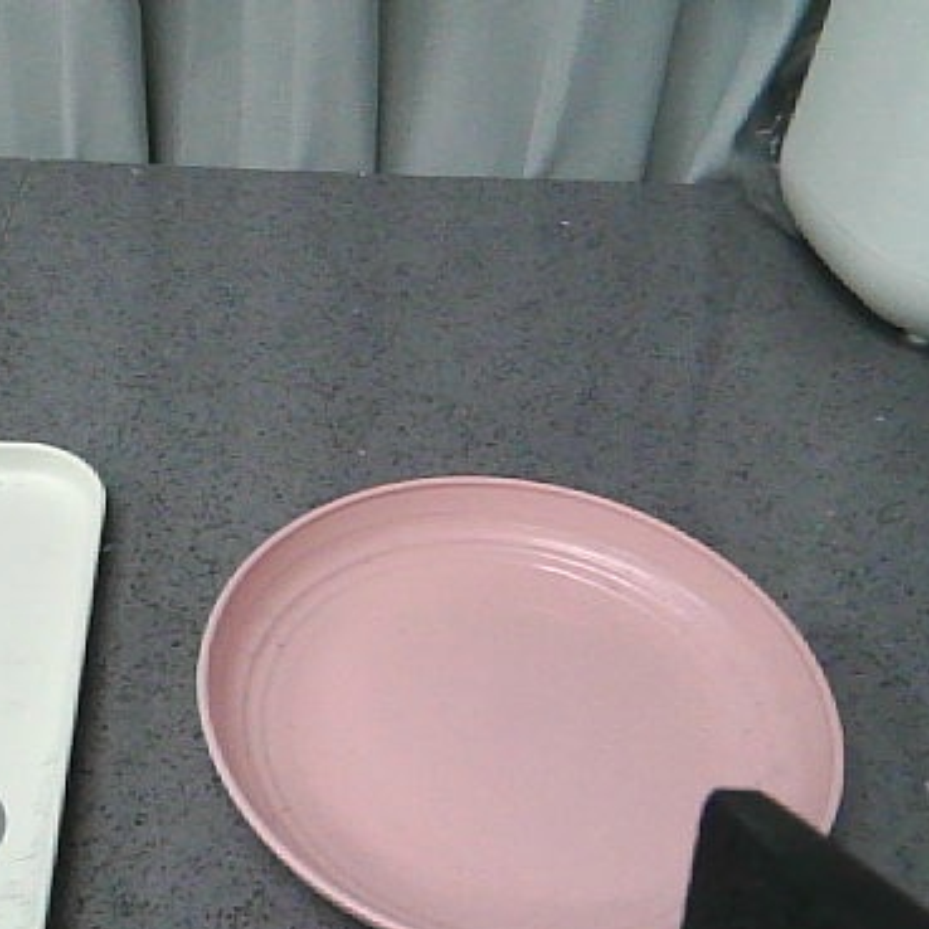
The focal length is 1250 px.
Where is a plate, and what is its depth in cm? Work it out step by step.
Location: (479, 691)
Edge pixels: (205, 725), (839, 725)
Span in pixels = 839 − 205 = 634 px
Actual span ≈ 19.3 cm
Depth = focal length × actual span ÷ span in pixels = 1250 × 19.3 ÷ 634 = 38.1 cm
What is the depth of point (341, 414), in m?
0.541
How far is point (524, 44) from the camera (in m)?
0.681
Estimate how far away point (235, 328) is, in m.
0.588
